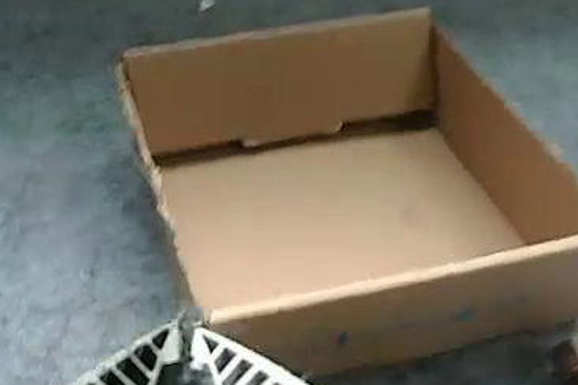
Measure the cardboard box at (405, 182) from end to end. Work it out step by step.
Physical size ~ 16.2 cm
Endpoints: (167, 221), (558, 157)
Size in pixels = sqrt((558 - 167)**2 + (221 - 157)**2) = 396 px
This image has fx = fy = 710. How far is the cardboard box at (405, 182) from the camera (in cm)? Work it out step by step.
Depth = focal length * physical size / size in pixels = 710 * 16.2 / 396 = 29.0 cm
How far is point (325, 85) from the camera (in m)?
0.339
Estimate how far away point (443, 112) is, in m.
0.350
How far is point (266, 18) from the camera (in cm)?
43.7
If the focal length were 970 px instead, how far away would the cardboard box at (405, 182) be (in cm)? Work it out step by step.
Depth = focal length * physical size / size in pixels = 970 * 16.2 / 396 = 39.7 cm
